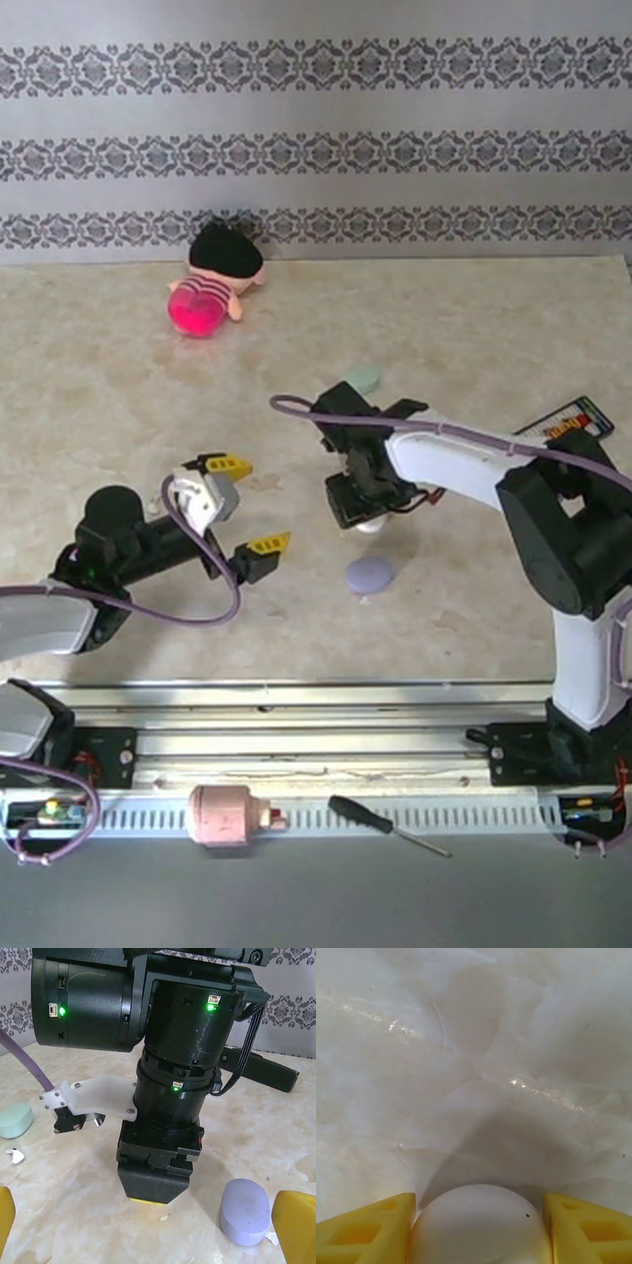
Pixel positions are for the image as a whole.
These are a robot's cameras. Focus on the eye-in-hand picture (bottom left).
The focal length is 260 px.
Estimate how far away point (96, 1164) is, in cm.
30.8
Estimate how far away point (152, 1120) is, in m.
0.199
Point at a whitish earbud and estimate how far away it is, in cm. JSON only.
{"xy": [16, 1156], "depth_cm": 31.1}
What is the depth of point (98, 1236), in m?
0.235
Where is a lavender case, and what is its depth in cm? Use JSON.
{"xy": [244, 1211], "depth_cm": 22.2}
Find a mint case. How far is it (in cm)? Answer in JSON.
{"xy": [14, 1118], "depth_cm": 34.9}
